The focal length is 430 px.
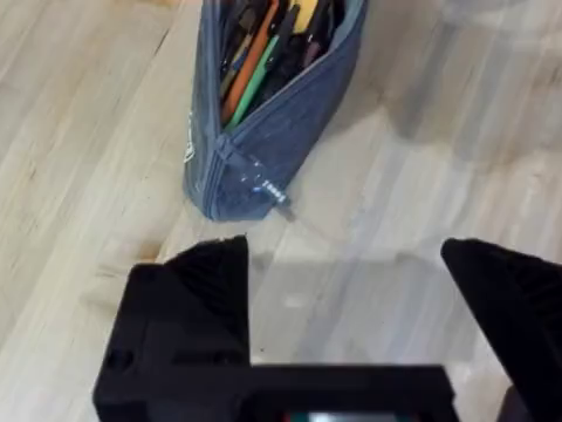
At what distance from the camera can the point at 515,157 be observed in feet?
1.18

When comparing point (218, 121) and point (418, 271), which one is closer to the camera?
point (218, 121)

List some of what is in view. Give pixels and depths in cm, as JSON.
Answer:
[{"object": "orange pen", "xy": [248, 68], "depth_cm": 34.5}, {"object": "bag", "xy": [281, 123], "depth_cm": 29.6}]

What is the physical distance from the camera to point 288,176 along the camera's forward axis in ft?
1.14

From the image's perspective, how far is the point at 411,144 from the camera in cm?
36.7

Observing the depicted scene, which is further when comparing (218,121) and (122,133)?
(122,133)

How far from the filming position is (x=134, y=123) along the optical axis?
0.39 meters

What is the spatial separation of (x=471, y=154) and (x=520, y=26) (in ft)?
0.41

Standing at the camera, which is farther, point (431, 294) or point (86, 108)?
point (86, 108)

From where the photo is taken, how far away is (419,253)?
0.35 meters

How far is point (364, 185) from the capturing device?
0.36 metres

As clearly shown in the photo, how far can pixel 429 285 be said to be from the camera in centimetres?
34.1

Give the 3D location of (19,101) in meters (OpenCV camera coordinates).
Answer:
(-0.256, -0.107, 0.400)

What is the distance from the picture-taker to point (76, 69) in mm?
403

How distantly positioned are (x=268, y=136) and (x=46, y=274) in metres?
0.23

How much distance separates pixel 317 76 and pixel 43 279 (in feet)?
0.94

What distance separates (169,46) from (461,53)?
0.865 feet

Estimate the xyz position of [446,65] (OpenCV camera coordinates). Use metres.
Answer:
(0.142, -0.125, 0.380)
